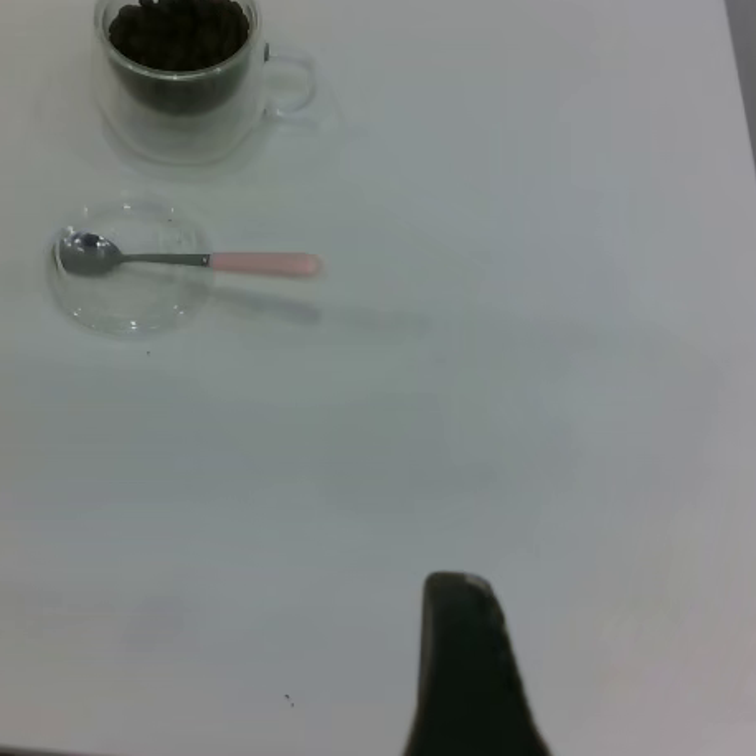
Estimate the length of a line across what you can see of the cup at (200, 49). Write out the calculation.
True span ≈ 11.2 cm
Edges: (101, 110), (259, 13)
Span in the image = √((259 − 101)² + (110 − 13)²) = 185 px
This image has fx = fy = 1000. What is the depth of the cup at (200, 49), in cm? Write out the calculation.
Depth = focal length × true span ÷ span in the image = 1000 × 11.2 ÷ 185 = 60.5 cm
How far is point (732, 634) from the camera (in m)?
0.465
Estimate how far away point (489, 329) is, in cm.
53.5
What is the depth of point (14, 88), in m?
0.596
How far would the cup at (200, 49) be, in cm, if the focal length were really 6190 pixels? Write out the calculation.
Depth = focal length × true span ÷ span in the image = 6190 × 11.2 ÷ 185 = 374.7 cm
